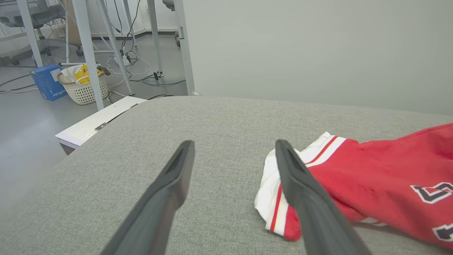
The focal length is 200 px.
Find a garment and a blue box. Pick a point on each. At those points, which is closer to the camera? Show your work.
Garment: at (428, 169), depth ≈ 21.1 cm
Blue box: at (44, 74), depth ≈ 124.8 cm
Depths: 21.1 < 124.8
Closer: garment
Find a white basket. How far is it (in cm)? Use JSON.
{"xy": [79, 91], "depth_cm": 122.2}
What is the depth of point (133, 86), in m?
1.475
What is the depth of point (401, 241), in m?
0.169
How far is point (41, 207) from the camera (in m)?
0.228
